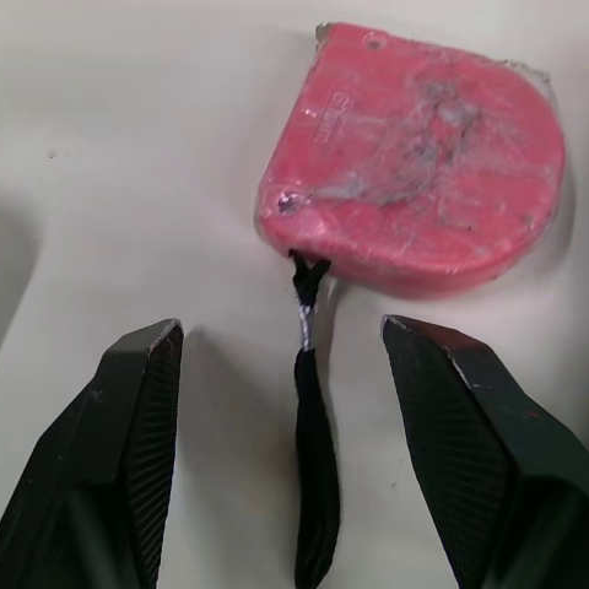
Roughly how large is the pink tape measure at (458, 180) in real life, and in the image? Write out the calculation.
Real span ≈ 5.8 cm
Endpoints: (281, 134), (555, 206)
Apparent span = √((555 - 281)² + (206 - 134)²) = 283 px
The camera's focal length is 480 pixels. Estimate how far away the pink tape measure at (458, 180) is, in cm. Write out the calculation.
Depth = focal length · real span / apparent span = 480 · 5.8 / 283 = 9.8 cm
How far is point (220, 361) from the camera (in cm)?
10.1
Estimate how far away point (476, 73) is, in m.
0.106
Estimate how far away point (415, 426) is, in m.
0.091
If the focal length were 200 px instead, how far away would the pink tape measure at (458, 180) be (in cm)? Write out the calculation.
Depth = focal length · real span / apparent span = 200 · 5.8 / 283 = 4.1 cm
